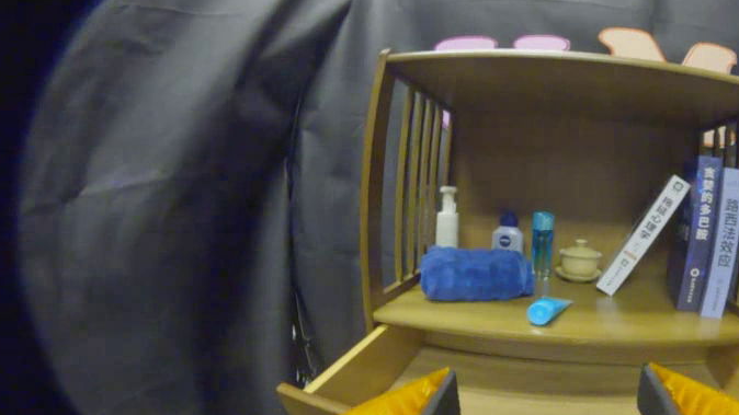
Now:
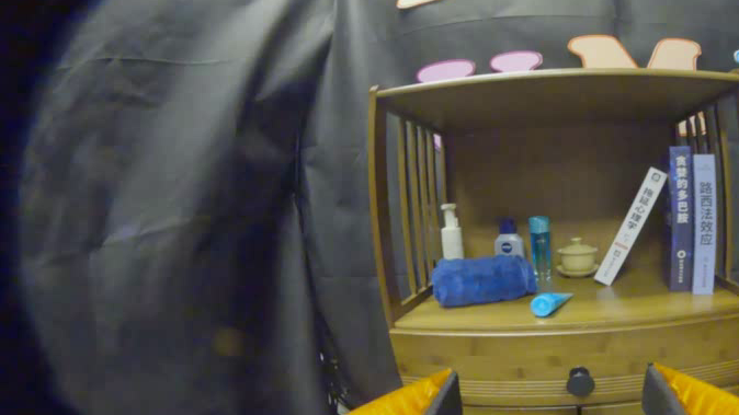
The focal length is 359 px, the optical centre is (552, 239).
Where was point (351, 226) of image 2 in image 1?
[342, 198]
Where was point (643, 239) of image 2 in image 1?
[653, 250]
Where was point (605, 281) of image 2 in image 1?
[607, 291]
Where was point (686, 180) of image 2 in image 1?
[712, 194]
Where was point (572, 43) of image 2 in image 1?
[604, 33]
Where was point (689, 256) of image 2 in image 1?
[702, 276]
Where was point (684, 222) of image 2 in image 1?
[703, 239]
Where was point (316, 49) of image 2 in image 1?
[333, 12]
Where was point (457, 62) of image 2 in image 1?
[479, 39]
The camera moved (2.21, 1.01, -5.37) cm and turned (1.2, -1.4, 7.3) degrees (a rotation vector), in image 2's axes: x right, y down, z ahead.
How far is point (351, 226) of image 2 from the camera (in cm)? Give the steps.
Same point in image 1: (342, 198)
Lens distortion: too large to triangulate
Depth ≈ 79.2 cm
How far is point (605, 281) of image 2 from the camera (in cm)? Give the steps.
Same point in image 1: (607, 291)
Lens distortion: too large to triangulate
Depth ≈ 66.0 cm
